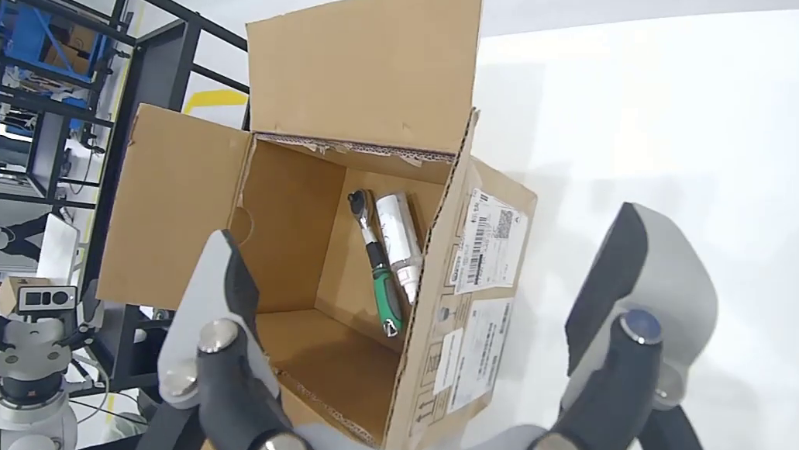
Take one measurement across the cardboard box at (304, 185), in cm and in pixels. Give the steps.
Actual size: about 43.2 cm
Edge pixels: (129, 146), (527, 235)
Apparent size = sqrt((527 - 129)^2 + (235 - 146)^2) = 408 px
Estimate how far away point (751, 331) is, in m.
0.286
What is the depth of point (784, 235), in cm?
28.2
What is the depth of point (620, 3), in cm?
99.3
